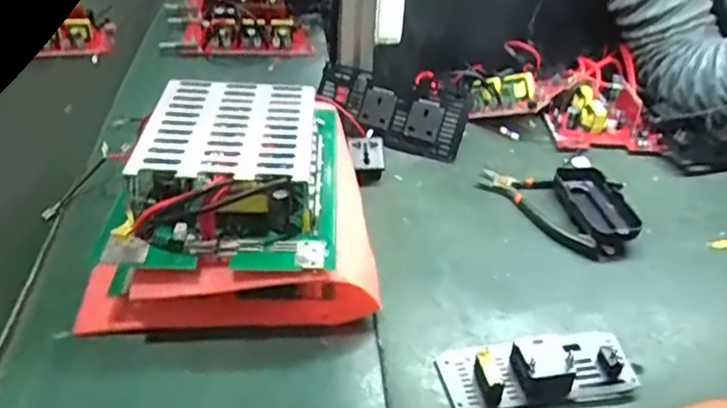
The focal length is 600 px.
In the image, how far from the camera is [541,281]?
0.543 meters

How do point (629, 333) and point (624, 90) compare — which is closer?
point (629, 333)

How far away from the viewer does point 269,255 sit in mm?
465

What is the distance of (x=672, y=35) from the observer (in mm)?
768

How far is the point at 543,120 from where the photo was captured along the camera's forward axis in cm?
75.8

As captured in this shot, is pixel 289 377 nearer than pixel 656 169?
Yes

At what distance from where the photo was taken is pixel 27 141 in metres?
0.793

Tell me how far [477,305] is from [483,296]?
13mm

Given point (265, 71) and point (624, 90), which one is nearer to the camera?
point (624, 90)

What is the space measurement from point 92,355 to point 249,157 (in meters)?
0.187

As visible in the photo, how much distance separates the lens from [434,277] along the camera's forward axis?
0.536 meters

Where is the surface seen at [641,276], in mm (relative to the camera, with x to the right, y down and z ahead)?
(254, 66, 550)

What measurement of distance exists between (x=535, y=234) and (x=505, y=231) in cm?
2.8

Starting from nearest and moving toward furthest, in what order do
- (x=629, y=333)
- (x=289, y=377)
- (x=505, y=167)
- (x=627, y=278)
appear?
(x=289, y=377) → (x=629, y=333) → (x=627, y=278) → (x=505, y=167)

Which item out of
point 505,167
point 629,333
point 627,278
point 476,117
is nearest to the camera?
point 629,333

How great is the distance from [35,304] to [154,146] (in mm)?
159

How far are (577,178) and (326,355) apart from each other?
35.1 cm

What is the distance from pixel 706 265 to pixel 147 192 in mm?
509

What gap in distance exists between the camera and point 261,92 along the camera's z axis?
0.559m

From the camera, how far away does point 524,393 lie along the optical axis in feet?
1.417

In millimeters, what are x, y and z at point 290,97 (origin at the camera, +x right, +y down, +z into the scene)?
(-67, -98, 555)

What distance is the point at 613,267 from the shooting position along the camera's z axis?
55.7 centimetres

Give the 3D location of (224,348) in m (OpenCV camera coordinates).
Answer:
(-0.105, 0.110, 0.456)
